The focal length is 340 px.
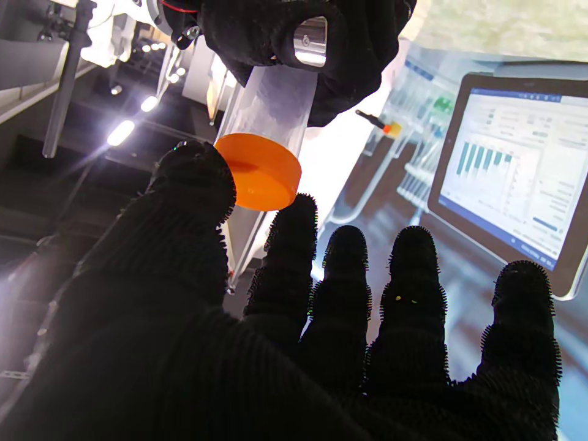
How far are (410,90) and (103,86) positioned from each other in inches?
196.41

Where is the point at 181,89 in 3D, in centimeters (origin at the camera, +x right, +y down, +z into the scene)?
(-182.1, -215.2, 565.1)

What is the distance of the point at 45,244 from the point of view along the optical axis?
352.6 centimetres

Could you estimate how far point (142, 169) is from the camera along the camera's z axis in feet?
15.853

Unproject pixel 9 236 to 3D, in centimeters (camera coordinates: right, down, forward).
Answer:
(-272.4, 15.2, 344.3)

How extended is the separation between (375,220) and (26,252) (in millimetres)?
3796

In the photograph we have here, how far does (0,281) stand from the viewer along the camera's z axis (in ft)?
9.882

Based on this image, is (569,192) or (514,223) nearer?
(569,192)

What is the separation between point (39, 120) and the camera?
465.6 centimetres

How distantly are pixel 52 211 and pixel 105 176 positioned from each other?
0.873m

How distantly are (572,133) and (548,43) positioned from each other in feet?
0.653

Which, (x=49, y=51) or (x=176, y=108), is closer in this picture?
(x=49, y=51)

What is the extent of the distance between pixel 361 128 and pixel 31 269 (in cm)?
344.2

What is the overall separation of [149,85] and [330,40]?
18.626 feet

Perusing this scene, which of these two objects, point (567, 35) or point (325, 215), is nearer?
point (567, 35)

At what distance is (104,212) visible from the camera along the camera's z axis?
439.2 cm

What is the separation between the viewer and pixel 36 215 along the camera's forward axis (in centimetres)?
385.3

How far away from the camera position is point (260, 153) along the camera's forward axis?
11.4 centimetres

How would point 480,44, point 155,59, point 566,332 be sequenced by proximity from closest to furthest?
1. point 566,332
2. point 480,44
3. point 155,59

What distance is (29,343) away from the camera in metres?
2.663

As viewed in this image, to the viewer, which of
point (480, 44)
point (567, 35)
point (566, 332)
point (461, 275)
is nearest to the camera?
point (567, 35)

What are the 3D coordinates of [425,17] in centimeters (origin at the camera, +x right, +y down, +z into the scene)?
(25.4, -39.0, 61.9)

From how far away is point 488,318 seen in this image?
613mm
